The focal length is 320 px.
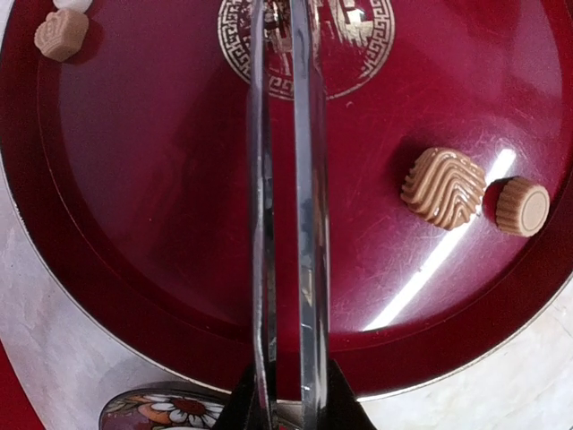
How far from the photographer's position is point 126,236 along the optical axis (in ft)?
0.428

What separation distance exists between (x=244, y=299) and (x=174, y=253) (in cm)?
3.6

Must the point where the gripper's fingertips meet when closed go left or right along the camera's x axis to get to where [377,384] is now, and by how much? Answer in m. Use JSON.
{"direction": "right", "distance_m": 0.035}

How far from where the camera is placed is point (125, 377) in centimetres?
15.2

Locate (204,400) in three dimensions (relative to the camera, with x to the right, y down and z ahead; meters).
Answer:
(-0.039, 0.087, 0.128)

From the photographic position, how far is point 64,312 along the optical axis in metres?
0.148

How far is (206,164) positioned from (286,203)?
0.036 metres

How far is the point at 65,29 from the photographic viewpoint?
0.101 metres

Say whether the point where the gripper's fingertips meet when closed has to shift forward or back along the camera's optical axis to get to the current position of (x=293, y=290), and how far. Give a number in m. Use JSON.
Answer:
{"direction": "forward", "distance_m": 0.033}

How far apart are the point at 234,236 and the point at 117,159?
0.063 metres

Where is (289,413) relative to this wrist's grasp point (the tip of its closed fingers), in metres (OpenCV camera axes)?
(0.000, 0.043, 0.037)

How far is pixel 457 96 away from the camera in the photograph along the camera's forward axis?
0.354ft

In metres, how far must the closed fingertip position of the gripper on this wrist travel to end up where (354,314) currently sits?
0.044

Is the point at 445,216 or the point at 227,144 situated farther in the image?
the point at 227,144

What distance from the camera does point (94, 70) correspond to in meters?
0.118

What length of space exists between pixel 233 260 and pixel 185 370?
5.1 cm

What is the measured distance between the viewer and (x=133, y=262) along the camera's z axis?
0.132 meters

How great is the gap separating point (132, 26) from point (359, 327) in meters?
0.168

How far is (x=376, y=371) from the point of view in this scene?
0.387 feet

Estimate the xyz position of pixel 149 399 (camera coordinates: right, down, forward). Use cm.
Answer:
(-7.2, 9.6, 13.5)

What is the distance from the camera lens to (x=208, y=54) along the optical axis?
0.373ft

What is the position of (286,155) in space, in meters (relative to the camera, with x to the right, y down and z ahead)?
(0.000, -0.023, 0.119)

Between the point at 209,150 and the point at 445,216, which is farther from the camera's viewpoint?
the point at 209,150

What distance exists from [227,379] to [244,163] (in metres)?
0.088
